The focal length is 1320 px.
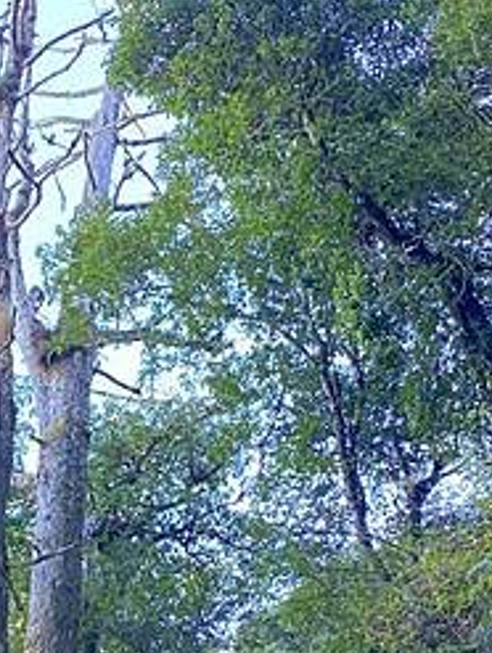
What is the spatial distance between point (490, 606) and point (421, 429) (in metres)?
3.35

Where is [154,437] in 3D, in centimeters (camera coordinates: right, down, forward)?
(-112, 137, 1632)

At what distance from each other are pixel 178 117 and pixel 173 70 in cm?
49

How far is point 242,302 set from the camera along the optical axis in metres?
11.0

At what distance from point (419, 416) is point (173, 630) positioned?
21.5 ft

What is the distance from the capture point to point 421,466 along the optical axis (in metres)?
10.8

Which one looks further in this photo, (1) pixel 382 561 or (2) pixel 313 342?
(2) pixel 313 342

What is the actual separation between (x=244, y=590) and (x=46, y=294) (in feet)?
15.6

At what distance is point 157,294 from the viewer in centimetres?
1119

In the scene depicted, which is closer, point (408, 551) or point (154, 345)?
point (408, 551)

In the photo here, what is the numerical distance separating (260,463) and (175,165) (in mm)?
3694

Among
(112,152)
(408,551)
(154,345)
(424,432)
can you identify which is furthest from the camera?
(112,152)

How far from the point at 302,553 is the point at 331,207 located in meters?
3.44

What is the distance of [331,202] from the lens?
941 centimetres

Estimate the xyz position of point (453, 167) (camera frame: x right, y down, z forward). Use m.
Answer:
(1.38, -1.05, 9.27)

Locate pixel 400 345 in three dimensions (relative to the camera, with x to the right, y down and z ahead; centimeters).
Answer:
(116, 15, 1023)

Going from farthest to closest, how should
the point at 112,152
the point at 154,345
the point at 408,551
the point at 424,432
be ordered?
the point at 112,152
the point at 154,345
the point at 424,432
the point at 408,551

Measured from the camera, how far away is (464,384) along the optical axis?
10048 mm

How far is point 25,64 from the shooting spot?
42.9ft

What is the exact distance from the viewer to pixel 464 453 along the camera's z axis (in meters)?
10.2

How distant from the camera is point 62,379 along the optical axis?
540 inches

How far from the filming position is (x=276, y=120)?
974cm

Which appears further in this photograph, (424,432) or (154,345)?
(154,345)
